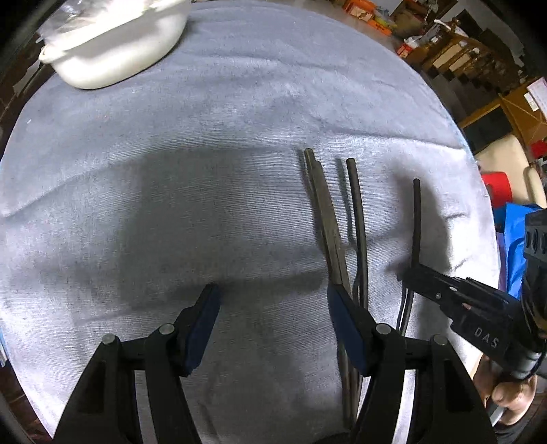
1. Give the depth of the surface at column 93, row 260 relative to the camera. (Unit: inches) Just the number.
3.9
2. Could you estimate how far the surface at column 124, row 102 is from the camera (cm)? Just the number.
12.1
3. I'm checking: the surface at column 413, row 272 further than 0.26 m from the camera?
nope
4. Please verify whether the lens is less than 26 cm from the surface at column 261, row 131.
yep
